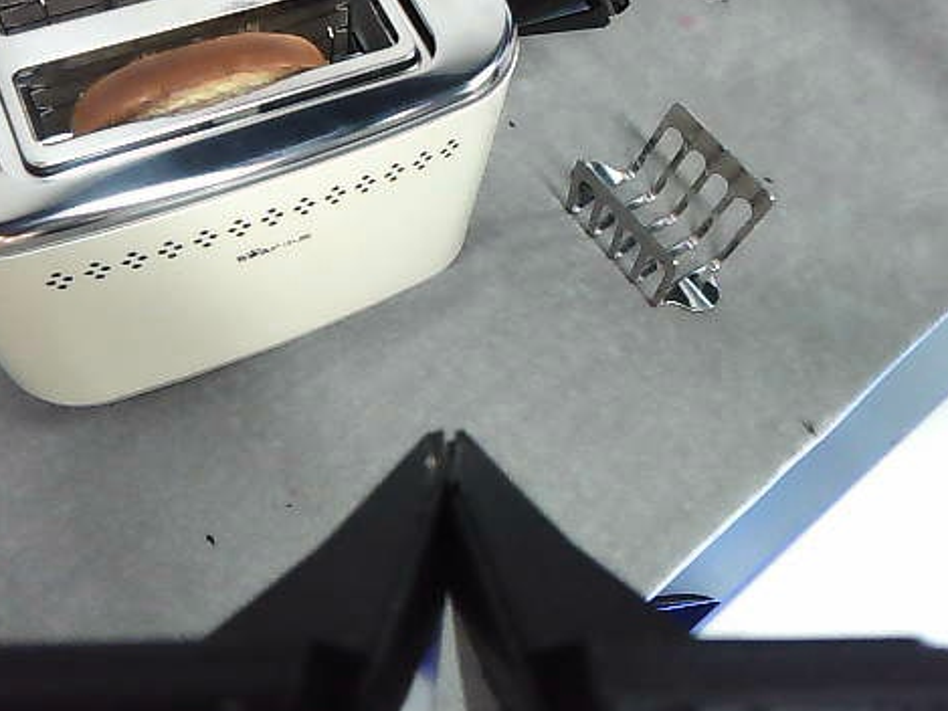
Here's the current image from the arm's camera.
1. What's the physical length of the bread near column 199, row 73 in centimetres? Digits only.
8.9
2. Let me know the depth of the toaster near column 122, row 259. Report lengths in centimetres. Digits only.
33.2
